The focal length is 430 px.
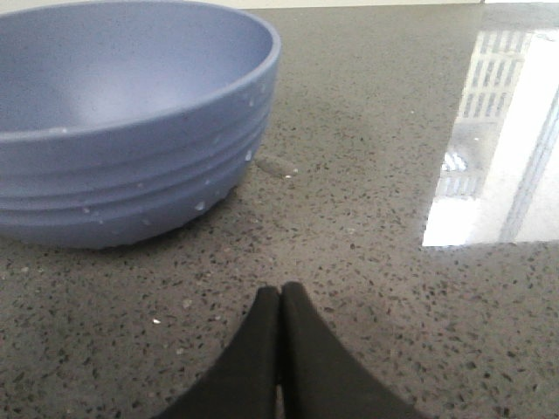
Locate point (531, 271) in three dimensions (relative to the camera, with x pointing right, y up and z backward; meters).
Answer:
(0.099, -0.029, -0.172)

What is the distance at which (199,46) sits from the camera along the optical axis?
0.22 meters

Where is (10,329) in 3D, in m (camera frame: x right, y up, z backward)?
(-0.095, -0.045, -0.150)

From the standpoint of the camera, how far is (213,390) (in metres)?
0.07

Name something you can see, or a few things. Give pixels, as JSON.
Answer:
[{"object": "periwinkle bowl", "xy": [121, 121]}]

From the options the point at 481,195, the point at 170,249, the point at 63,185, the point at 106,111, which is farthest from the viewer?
the point at 106,111

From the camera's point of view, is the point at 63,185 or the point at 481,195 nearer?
the point at 63,185

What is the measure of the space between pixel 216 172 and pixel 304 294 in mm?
65

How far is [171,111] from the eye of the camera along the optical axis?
119 mm

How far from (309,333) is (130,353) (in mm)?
83

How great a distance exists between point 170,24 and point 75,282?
138 mm

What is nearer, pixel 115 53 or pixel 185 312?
pixel 185 312

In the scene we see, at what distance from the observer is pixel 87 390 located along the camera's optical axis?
0.13m

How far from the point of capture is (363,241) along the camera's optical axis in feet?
0.61

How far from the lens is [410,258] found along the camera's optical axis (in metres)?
0.18

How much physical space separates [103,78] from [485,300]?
0.21 meters

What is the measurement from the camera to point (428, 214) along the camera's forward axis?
0.660 ft

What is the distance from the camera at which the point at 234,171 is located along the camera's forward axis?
0.17m
